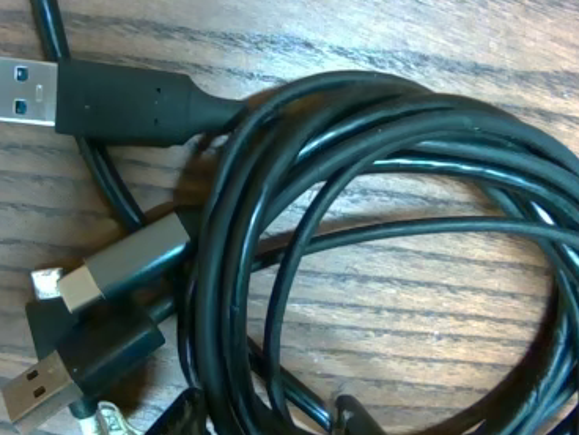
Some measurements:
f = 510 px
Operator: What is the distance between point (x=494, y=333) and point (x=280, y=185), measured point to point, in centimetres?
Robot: 7.7cm
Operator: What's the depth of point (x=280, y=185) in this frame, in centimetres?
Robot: 10.3cm
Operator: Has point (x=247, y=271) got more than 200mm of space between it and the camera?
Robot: no
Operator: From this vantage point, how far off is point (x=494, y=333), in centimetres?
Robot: 13.8cm
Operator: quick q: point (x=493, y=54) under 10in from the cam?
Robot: yes
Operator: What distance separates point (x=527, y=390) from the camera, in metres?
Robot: 0.135m
